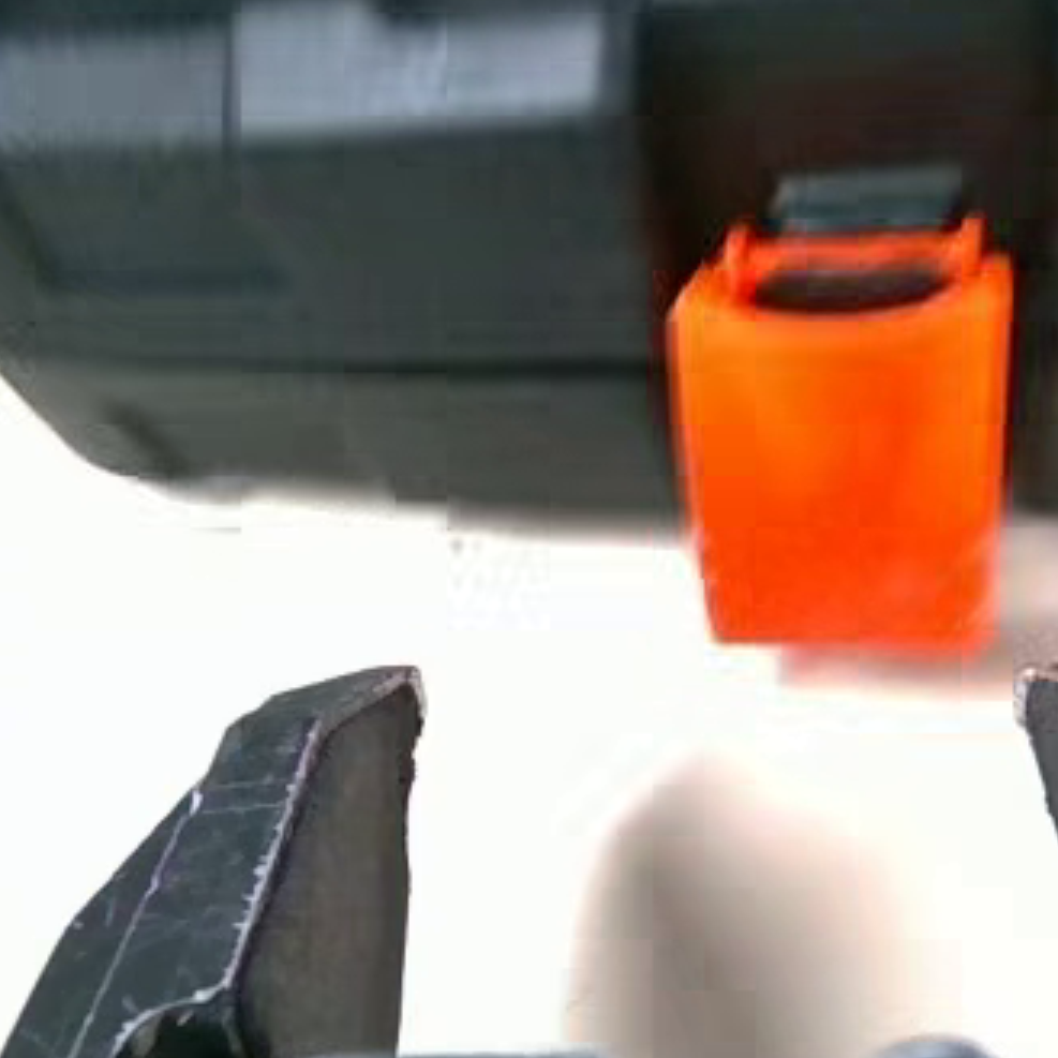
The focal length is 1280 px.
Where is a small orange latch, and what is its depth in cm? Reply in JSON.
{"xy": [834, 361], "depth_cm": 9.7}
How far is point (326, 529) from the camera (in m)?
0.161
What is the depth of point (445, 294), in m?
0.123
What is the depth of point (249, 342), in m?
0.136
